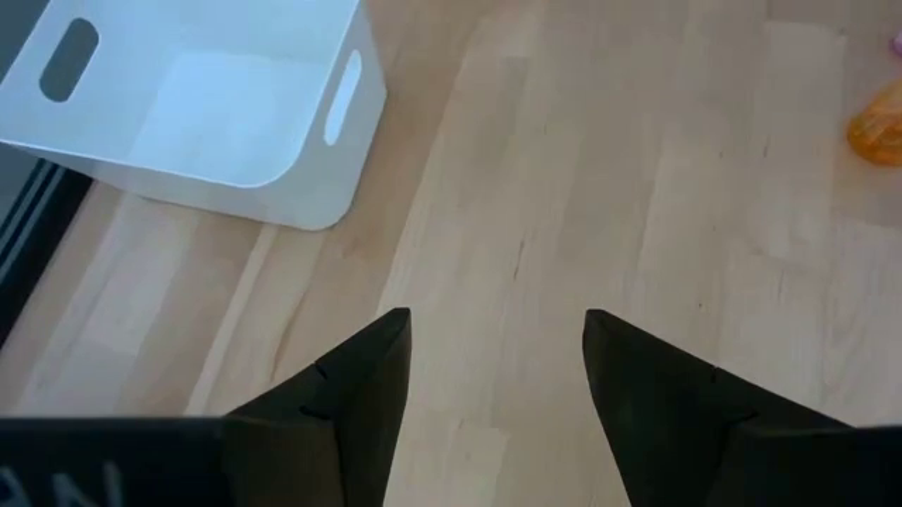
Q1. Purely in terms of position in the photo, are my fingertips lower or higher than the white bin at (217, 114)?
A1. lower

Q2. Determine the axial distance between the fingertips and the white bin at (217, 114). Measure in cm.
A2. ~25.0 centimetres

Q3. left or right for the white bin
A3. left

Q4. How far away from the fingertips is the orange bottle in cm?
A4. ~27.9 centimetres

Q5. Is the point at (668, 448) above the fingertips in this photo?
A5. no

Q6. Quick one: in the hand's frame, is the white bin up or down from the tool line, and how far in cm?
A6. up by 4.1 centimetres

